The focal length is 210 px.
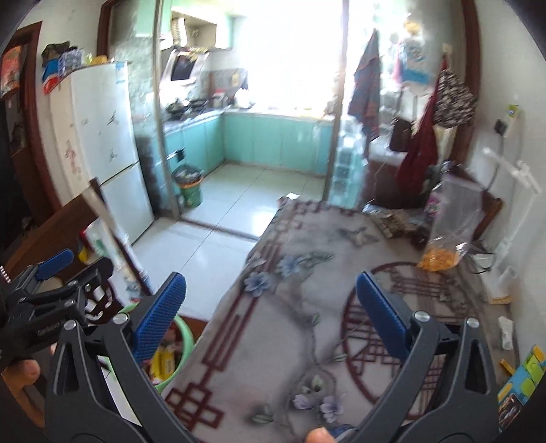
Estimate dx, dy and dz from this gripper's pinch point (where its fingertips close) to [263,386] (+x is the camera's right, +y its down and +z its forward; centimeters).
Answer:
(-1.4, 24.9, 13.0)

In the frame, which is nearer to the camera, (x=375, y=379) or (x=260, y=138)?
(x=375, y=379)

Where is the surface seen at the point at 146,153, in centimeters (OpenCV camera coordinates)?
(-107.8, -52.0, 152.5)

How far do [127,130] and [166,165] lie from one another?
0.440m

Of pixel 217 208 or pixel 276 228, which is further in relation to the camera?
pixel 217 208

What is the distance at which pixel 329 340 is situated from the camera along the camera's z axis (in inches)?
13.10

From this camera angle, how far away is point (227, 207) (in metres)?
2.000

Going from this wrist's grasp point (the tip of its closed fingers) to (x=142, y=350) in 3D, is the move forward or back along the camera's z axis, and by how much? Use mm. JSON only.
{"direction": "back", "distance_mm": 68}

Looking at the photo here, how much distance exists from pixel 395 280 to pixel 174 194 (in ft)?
5.803

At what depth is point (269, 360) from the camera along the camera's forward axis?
0.987 feet

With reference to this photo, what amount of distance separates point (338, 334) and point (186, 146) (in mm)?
2191

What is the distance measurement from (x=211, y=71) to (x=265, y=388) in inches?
143.78

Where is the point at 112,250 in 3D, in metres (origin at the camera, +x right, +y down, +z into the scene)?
(-0.521, 0.121, 0.535)

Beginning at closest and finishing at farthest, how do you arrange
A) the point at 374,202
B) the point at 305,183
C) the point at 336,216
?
the point at 336,216 < the point at 374,202 < the point at 305,183

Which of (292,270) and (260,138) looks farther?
(260,138)

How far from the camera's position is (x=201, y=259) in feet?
4.763

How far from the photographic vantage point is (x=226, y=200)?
2.102 metres

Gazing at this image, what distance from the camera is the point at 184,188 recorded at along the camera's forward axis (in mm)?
1851

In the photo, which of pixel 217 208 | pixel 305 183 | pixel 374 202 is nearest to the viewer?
pixel 374 202

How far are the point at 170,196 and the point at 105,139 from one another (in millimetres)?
785

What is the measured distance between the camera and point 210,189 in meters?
2.280

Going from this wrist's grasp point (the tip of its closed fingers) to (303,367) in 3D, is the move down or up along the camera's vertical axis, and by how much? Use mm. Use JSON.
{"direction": "down", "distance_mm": 230}

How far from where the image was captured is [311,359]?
0.990 ft

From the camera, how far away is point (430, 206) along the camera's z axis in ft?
1.537

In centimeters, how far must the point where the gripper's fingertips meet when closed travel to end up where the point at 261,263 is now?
37.1

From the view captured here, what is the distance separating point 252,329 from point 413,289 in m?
0.401

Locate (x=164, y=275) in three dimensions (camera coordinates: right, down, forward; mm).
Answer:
(-753, 434, 1294)
